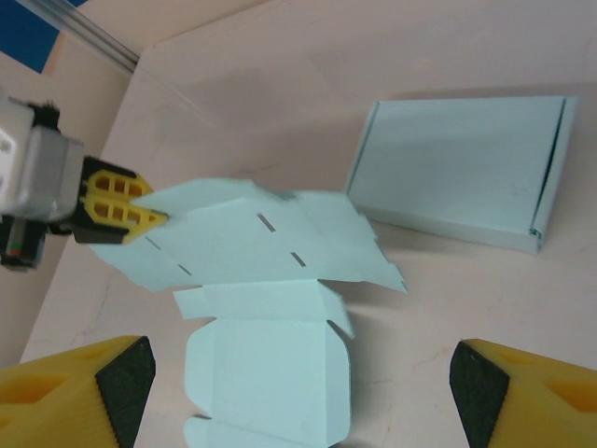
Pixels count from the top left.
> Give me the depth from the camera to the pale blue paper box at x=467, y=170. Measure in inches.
approximately 10.6 inches
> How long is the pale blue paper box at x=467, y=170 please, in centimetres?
approximately 15.3 centimetres
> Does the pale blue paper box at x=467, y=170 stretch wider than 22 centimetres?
no
